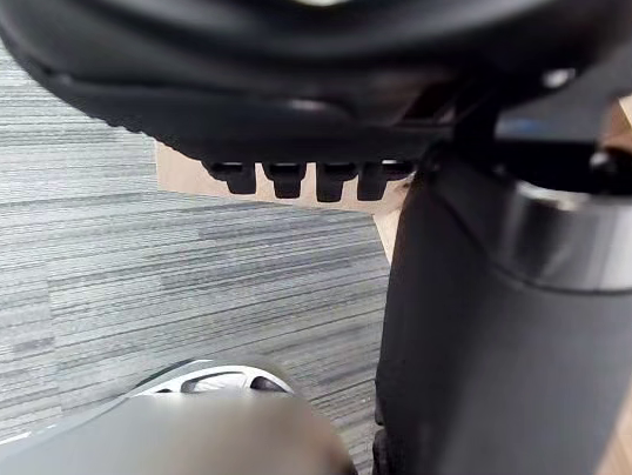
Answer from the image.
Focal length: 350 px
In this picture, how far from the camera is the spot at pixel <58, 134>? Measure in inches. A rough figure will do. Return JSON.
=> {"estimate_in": 23}
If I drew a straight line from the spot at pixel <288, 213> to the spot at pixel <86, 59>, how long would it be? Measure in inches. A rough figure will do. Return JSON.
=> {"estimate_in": 26}
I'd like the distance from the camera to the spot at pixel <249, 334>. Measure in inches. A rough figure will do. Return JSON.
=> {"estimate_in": 23}
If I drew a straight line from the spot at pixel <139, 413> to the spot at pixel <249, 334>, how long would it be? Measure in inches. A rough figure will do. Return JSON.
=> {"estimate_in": 20}
